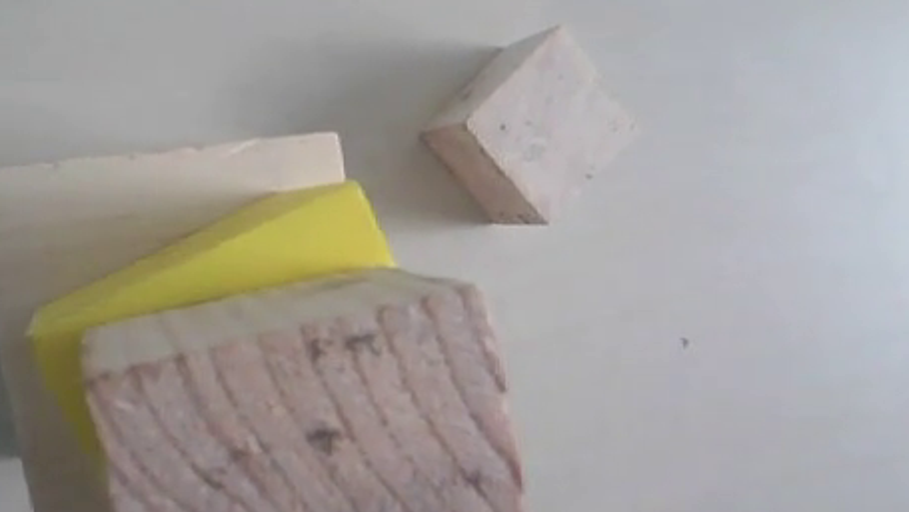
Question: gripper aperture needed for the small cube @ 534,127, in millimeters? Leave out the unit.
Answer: 51

